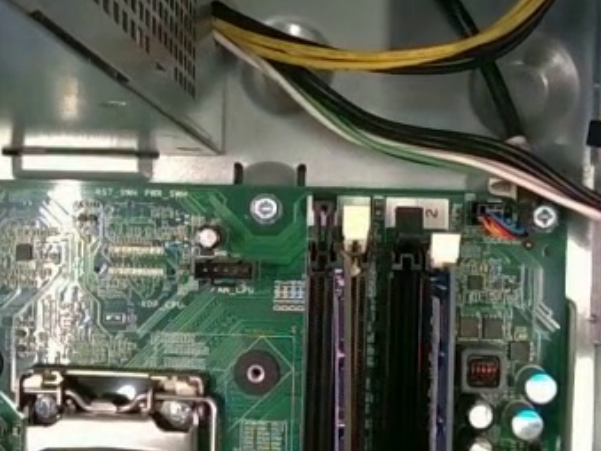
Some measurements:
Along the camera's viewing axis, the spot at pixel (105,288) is 18.7 centimetres out.
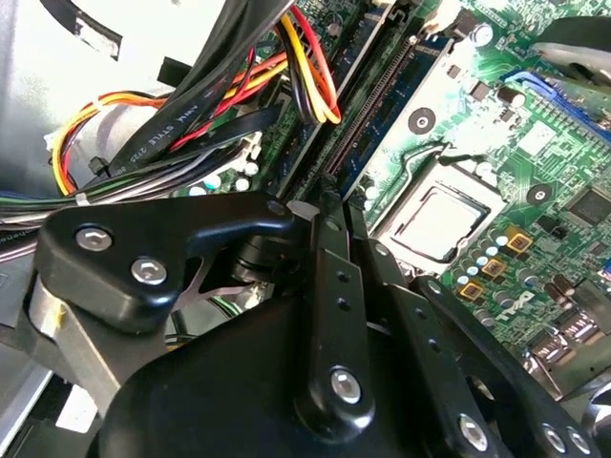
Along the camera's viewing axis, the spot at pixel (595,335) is 21.9 centimetres out.
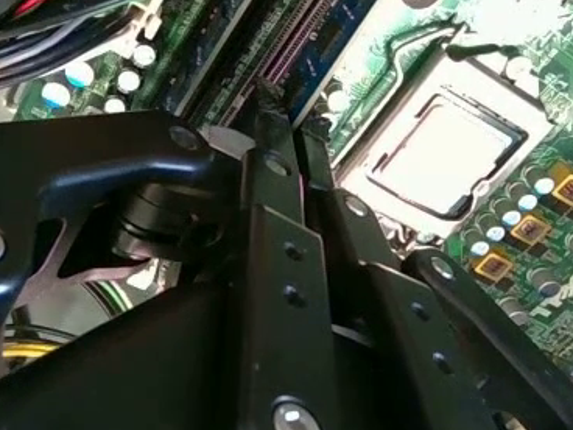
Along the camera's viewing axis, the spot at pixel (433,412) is 7.8 centimetres out.
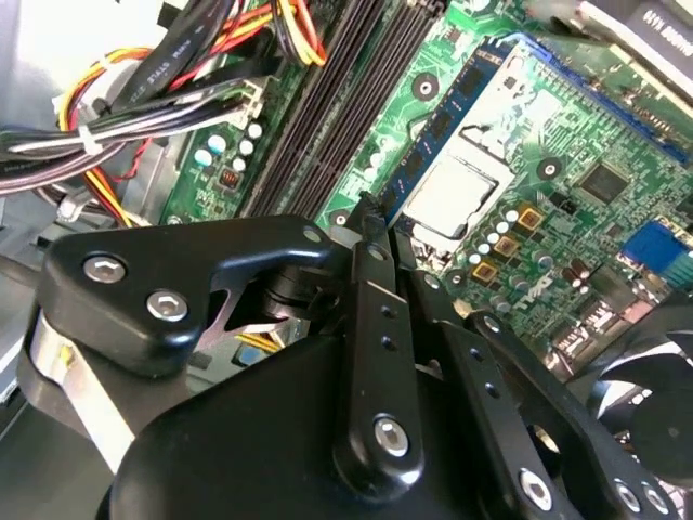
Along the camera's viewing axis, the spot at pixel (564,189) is 21.3 centimetres out.
